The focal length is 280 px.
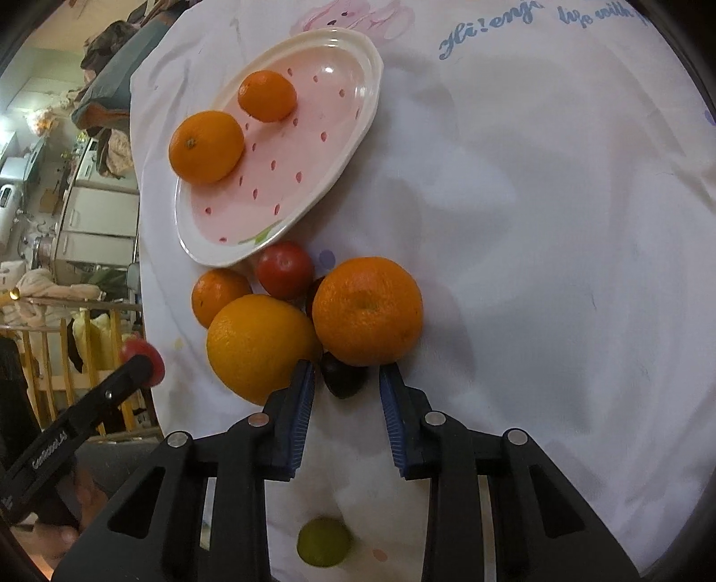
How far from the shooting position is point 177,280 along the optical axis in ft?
0.677

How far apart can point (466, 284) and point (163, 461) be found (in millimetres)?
118

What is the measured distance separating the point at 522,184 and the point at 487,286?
0.043 meters

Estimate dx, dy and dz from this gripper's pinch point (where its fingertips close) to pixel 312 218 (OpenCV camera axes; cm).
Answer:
(-2.0, -8.0, 1.6)

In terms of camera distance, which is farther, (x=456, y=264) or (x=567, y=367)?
(x=456, y=264)

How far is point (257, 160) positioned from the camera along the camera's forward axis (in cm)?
18.4

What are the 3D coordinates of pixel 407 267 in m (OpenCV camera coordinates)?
(0.026, -0.013, 0.116)

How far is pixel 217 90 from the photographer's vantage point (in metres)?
0.223

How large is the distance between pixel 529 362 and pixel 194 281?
0.738 feet

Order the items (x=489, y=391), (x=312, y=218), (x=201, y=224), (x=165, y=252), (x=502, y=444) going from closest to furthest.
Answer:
(x=502, y=444) → (x=489, y=391) → (x=312, y=218) → (x=201, y=224) → (x=165, y=252)

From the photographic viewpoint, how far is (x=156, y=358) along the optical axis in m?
0.150

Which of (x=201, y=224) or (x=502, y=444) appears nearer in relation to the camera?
(x=502, y=444)

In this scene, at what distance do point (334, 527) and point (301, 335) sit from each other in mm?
111

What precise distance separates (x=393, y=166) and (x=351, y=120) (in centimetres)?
4.8

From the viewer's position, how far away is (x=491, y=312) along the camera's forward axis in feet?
0.300

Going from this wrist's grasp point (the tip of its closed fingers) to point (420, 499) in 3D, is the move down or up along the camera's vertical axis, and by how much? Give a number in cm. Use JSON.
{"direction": "down", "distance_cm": 5.2}

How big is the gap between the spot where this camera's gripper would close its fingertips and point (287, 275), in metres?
0.056

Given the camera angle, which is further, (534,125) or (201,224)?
(201,224)

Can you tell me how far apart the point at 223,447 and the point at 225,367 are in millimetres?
61

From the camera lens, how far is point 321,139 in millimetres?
154

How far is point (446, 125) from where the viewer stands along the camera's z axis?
105mm

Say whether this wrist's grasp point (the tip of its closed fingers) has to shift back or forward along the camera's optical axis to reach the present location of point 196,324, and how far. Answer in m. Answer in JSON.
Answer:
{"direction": "forward", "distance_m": 0.063}

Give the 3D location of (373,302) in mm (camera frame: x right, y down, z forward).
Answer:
(9, 2, 98)

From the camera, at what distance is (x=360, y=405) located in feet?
0.405

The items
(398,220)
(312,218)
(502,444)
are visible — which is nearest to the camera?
(502,444)

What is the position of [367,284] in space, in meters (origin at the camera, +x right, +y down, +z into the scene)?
(0.007, -0.005, 0.101)

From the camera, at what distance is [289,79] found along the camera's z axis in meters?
0.169
